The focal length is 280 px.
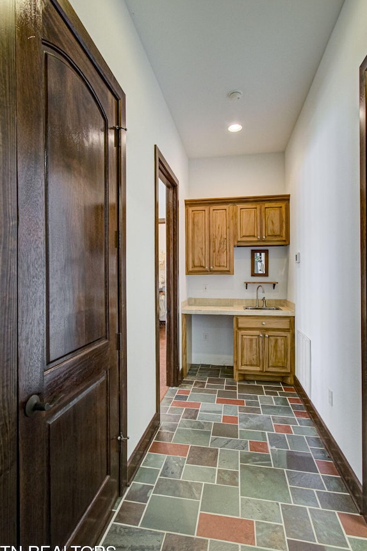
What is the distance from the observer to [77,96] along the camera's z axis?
48.0 inches

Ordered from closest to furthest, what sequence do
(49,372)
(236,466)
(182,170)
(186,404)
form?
(49,372) < (236,466) < (186,404) < (182,170)

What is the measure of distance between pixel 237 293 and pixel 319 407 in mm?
1996

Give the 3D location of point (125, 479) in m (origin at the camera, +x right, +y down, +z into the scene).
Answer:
(-0.35, 1.23, 1.69)

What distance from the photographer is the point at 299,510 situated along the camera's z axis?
152 centimetres

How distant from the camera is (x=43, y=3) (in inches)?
38.9

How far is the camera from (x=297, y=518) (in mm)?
1474

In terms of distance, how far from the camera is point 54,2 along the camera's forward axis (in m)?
1.04

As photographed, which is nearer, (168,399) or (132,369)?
(132,369)

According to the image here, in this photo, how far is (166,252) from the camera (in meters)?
3.30

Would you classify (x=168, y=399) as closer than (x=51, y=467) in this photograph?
No

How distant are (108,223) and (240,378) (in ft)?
9.20

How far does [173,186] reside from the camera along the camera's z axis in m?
3.33

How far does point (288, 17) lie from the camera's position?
6.01 feet

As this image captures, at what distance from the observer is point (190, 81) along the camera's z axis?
249cm

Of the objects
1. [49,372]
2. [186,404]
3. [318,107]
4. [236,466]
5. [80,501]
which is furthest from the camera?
[186,404]

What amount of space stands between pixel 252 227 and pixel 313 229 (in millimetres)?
1326

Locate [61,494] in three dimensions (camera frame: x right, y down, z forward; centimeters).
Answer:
(-48, 86, 111)

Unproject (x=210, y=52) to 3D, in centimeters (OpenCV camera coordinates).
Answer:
(21, -174, 214)

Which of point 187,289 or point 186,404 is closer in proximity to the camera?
point 186,404

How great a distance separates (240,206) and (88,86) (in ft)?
9.07

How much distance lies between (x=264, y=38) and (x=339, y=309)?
2029 mm

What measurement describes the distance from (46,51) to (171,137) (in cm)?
220
